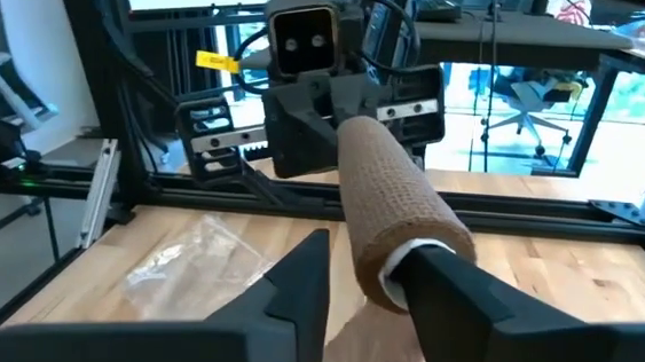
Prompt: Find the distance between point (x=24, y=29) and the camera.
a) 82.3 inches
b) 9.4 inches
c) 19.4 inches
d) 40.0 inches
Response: a

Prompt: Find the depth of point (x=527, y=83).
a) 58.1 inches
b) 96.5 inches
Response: b

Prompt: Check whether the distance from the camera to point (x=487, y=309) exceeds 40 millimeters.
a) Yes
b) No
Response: a

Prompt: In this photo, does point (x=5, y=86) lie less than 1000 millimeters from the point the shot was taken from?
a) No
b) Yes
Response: a

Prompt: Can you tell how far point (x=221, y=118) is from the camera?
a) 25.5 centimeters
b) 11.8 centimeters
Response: a

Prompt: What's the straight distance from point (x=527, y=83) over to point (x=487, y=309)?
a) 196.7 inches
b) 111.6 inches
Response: b

